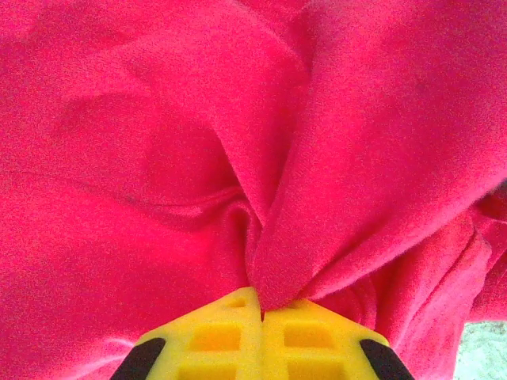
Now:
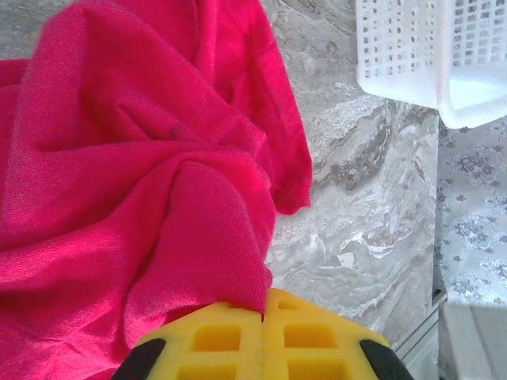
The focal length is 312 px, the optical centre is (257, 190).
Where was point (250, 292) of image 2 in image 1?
on the gripper
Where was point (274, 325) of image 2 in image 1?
on the gripper
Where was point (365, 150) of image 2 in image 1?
out of view
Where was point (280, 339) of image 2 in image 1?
on the gripper
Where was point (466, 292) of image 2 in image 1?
out of view
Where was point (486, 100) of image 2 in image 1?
out of view
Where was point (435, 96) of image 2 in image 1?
out of view
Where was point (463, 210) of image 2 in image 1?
out of view
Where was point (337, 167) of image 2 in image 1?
out of view
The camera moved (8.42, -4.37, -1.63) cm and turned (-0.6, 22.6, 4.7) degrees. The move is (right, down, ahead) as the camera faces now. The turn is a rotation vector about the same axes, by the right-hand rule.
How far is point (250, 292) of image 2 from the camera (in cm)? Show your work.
Same point in image 1: it moves with the camera, so can't triangulate
Estimated depth ≈ 8.1 cm
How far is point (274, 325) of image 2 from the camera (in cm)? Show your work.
Same point in image 1: it moves with the camera, so can't triangulate
Estimated depth ≈ 6.8 cm
